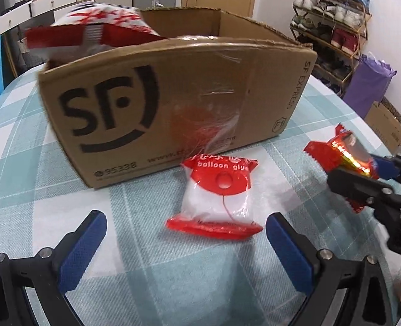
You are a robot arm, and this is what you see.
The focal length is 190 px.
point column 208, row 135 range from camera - 17.4 centimetres
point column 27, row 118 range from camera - 22.6 centimetres
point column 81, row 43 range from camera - 8.7 centimetres
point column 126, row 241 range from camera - 14.5 centimetres
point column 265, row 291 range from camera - 12.9 centimetres
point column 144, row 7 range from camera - 130.2 centimetres
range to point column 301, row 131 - 26.1 centimetres
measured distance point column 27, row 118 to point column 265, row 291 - 41.3 centimetres
